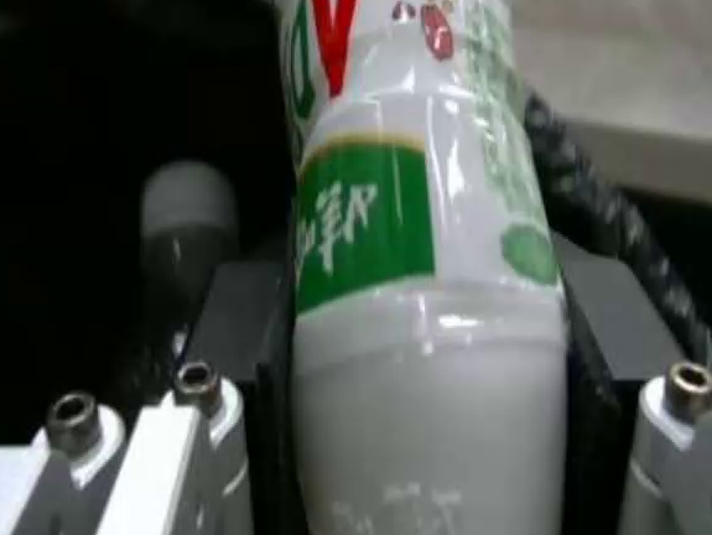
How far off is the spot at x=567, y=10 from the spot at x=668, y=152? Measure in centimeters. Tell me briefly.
They're about 8.5 centimetres apart.
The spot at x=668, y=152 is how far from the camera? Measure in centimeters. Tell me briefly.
That's 34.1 centimetres.
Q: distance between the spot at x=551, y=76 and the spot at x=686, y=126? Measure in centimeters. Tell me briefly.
They're about 7.6 centimetres apart.
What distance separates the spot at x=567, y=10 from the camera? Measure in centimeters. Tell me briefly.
Approximately 33.4 centimetres.
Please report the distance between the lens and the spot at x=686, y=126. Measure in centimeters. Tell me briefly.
32.3 centimetres.
